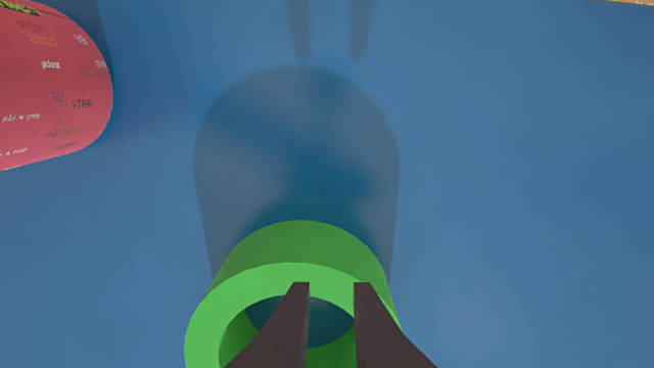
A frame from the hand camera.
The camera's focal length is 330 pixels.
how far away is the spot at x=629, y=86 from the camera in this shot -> 0.170 m
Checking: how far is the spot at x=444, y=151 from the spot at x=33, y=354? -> 0.296 m
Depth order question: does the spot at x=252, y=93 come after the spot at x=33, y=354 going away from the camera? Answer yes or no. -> no
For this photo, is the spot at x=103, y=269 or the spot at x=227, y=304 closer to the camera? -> the spot at x=227, y=304
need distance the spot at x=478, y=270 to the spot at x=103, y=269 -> 0.231 m
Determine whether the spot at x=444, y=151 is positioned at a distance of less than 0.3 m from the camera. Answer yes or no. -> yes
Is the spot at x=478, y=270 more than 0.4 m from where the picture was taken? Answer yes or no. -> no
